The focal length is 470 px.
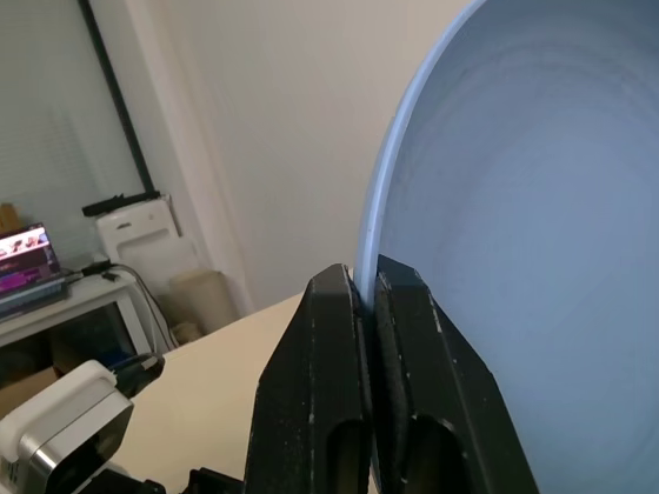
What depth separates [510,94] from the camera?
131 millimetres

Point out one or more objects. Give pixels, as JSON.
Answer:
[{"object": "lit computer screen", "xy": [0, 267]}, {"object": "white desk", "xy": [48, 318]}]

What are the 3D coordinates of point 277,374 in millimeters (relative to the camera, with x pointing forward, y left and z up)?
(66, 7, -18)

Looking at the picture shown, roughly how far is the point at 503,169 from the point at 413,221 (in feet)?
0.122

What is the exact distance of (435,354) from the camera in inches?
2.66

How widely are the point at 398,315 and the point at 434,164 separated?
0.192ft

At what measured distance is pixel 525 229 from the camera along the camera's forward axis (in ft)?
0.449

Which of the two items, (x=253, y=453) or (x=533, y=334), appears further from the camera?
(x=533, y=334)

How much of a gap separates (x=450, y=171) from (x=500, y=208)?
21 millimetres

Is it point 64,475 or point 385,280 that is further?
point 64,475

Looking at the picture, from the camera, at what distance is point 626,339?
0.507 ft

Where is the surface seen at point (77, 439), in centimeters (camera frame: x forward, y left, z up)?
(16.8, 9.4, -7.2)

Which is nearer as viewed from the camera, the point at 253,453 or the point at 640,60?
the point at 253,453

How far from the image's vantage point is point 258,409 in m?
0.062

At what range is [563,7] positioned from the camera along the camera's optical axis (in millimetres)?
131

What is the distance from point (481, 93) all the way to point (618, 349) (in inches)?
3.77

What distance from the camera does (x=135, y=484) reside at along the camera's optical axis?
8.58 inches

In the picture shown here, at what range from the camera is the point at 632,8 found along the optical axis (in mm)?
142
